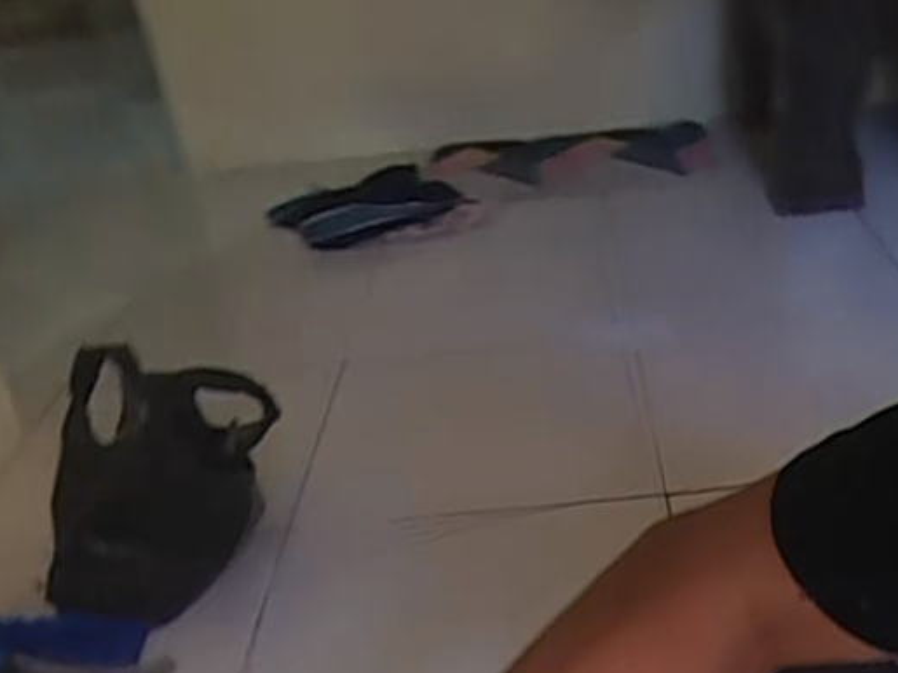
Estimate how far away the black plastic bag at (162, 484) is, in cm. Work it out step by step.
Edge pixels: (189, 367), (149, 626)
Real size: about 25.6 cm
Size in pixels = sqrt((189 - 149)^2 + (626 - 367)^2) = 262 px
Focal length: about 1060 px
Distance from the camera = focal length * real size / size in pixels = 1060 * 25.6 / 262 = 103.6 cm
